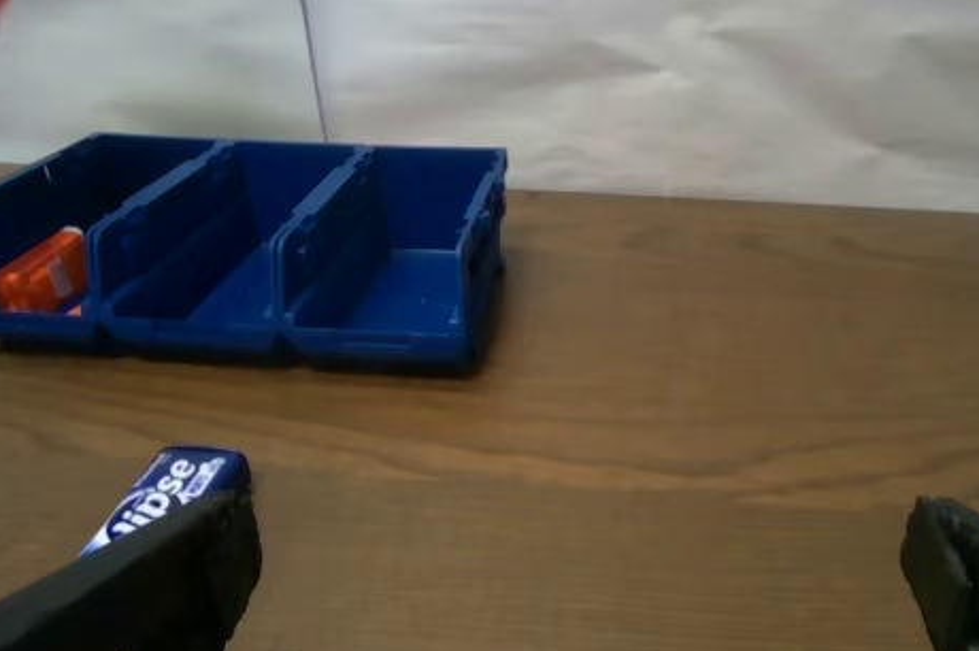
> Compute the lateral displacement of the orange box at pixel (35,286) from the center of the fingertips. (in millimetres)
left by 325
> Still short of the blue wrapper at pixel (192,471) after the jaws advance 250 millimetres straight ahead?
nope
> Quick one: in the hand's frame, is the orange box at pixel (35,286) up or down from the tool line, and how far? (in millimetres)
down by 116
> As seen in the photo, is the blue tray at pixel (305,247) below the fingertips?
nope
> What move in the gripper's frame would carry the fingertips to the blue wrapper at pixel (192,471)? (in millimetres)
left by 170, down by 134 and forward by 144
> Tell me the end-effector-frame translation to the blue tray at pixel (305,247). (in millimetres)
left by 157, down by 86 and forward by 263
